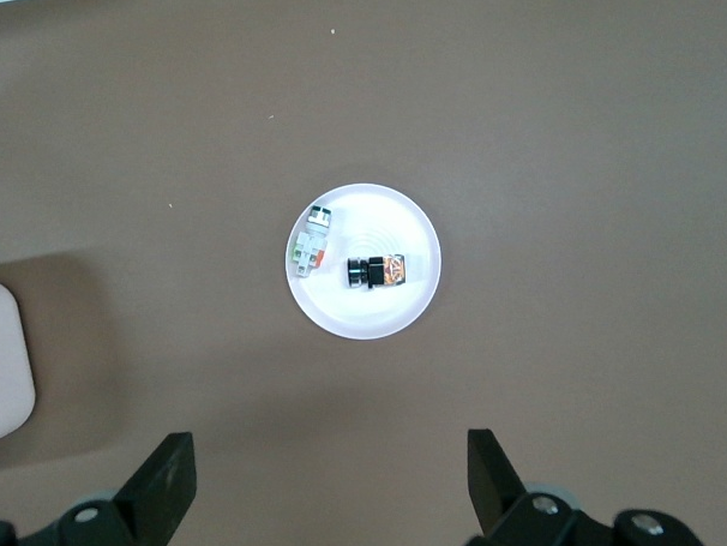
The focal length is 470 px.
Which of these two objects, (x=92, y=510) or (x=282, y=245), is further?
(x=282, y=245)

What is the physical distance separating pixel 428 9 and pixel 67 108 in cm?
46.5

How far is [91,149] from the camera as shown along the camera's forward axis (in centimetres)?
57.7

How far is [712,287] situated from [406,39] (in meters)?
0.468

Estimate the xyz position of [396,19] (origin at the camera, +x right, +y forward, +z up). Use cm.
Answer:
(4.0, 55.5, 30.5)

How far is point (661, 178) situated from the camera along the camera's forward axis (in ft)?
1.787

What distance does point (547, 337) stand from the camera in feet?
1.823

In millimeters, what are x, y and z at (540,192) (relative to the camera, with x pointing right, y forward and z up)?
(211, 552, 96)

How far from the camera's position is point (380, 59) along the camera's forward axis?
0.557 metres

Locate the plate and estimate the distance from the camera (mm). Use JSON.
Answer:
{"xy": [361, 319], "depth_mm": 564}

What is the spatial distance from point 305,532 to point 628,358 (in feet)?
1.467

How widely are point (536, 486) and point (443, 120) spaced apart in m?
0.453

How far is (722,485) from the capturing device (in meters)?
0.549

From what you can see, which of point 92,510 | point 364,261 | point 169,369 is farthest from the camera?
point 169,369

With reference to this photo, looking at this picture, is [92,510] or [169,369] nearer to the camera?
[92,510]

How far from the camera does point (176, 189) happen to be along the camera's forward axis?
573 mm

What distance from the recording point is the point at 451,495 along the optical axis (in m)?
0.565

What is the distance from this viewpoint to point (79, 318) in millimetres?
583
